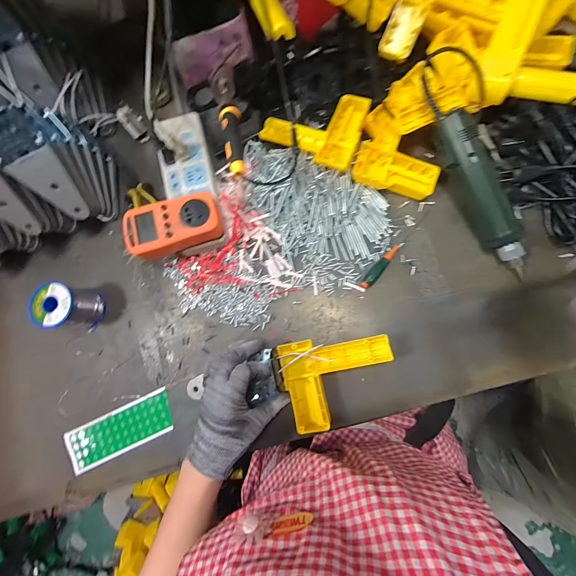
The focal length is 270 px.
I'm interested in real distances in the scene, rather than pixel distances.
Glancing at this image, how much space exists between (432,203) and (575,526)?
86.3 cm

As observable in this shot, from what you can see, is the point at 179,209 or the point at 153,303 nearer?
the point at 179,209

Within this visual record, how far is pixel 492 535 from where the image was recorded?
201mm

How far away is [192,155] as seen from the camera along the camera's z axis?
0.43 meters

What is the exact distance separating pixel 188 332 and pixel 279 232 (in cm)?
20.8

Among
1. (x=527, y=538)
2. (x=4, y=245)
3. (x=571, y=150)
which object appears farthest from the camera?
(x=527, y=538)

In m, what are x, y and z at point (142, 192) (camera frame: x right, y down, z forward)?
(-0.242, -0.158, 0.450)

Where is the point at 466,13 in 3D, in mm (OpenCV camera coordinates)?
(245, -377, 371)

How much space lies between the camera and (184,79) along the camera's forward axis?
0.46 m

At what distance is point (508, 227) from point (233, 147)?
14.44 inches

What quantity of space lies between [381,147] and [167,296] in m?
0.40

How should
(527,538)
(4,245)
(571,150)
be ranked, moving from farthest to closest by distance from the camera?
(527,538) > (4,245) > (571,150)

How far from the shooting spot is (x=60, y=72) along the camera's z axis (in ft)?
1.34

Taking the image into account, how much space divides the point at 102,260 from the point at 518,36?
0.68 m

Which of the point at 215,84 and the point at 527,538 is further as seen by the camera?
the point at 527,538

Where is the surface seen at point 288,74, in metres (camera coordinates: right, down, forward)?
(0.001, -0.349, 0.441)

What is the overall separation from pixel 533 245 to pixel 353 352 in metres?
0.31

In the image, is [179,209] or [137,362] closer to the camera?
[179,209]

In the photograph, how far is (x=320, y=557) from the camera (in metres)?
0.20

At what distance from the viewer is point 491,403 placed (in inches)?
41.11

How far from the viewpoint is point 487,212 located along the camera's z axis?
1.183 ft

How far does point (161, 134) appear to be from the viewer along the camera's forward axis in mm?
392

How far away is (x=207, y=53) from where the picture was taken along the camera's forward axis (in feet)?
1.39
